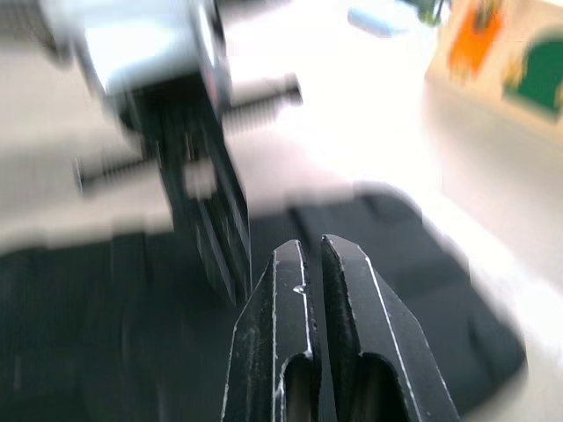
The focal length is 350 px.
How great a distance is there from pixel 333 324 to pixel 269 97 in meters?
0.134

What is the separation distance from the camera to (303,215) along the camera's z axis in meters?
0.217

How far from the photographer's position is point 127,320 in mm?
169

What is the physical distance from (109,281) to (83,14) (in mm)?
136

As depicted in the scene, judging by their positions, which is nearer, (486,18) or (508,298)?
(508,298)

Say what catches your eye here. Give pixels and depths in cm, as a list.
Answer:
- case (440, 308): 18.5 cm

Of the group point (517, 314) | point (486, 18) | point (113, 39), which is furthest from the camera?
point (486, 18)

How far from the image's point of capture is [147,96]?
0.118 meters

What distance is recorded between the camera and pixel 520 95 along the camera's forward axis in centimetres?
37.2

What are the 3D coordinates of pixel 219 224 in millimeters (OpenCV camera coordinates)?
(-24, 5, 148)

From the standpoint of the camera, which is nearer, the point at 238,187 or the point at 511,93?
the point at 238,187

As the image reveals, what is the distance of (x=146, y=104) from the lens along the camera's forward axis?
12.1 centimetres

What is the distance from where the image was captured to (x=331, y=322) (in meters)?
0.073

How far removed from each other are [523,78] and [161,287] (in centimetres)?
41.3

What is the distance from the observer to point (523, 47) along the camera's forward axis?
0.355m

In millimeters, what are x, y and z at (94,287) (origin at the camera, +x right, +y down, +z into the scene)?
(-102, 42, 193)

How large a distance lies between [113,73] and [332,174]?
181 mm

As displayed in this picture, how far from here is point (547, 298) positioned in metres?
0.213
